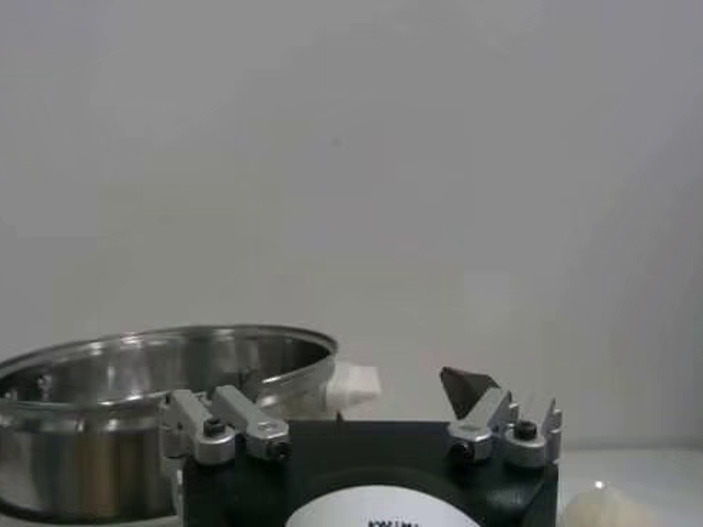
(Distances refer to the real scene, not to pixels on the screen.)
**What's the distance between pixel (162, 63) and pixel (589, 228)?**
594 millimeters

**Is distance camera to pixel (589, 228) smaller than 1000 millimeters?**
yes

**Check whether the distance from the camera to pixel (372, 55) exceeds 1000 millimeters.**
no

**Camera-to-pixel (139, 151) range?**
572 millimeters

